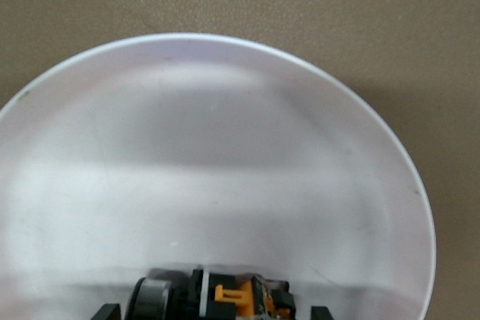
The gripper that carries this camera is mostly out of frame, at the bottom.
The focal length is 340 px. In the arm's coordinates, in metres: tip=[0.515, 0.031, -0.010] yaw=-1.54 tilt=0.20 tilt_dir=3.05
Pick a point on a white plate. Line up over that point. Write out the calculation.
White plate: at (165, 151)
Going straight down, the gripper lands at: (219, 315)
Offset right in the image ~ -0.018 m
Offset up in the image ~ 0.083 m
Image right, in the arm's axes = (cos(yaw), sin(yaw)) = (cos(-1.54), sin(-1.54)) = (0.031, -1.000)
Image up, in the arm's axes = (-sin(yaw), cos(yaw)) = (1.000, 0.031)
Move = offset right * image right + offset up * image up = -0.018 * (0.031, -1.000) + 0.083 * (1.000, 0.031) = (0.082, 0.021) m
New position = tip + move = (0.515, 0.031) + (0.082, 0.021) = (0.597, 0.052) m
Length of the move = sqrt(0.082**2 + 0.021**2) = 0.085 m
Lined up before the move (within 0.02 m)? 0.085 >= 0.02, so no
